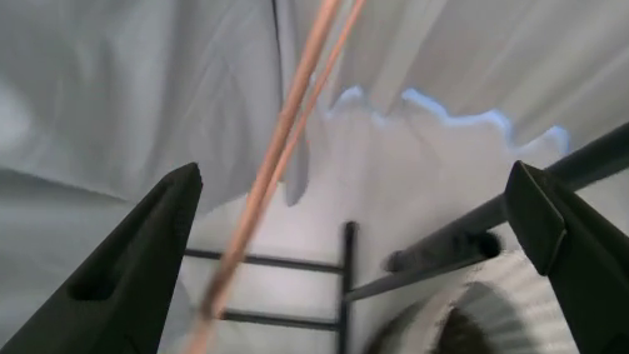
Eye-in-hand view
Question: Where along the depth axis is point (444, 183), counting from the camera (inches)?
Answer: 47.1 inches

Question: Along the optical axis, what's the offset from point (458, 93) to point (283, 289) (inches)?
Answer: -6.3 inches

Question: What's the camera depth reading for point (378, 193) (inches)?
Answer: 45.7 inches

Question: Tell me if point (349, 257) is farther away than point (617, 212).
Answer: no

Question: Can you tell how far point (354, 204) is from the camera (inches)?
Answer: 44.9 inches

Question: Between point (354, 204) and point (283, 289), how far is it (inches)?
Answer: 12.0 inches

